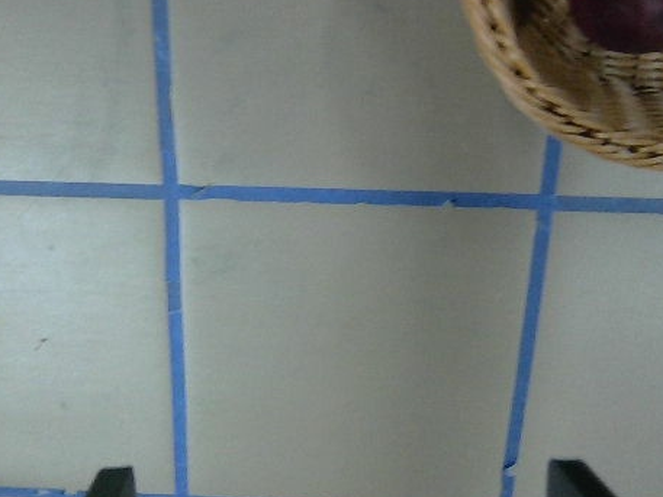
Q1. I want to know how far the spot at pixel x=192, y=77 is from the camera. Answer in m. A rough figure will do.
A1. Maybe 0.40 m.

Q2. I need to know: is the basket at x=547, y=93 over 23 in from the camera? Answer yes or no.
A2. No.

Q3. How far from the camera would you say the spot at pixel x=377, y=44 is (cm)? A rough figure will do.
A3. Estimated at 40 cm.

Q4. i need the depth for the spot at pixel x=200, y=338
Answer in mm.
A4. Its depth is about 460 mm.

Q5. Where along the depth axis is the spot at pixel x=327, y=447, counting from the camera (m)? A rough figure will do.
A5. Estimated at 0.49 m.

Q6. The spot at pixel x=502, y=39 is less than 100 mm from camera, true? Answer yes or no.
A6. No.

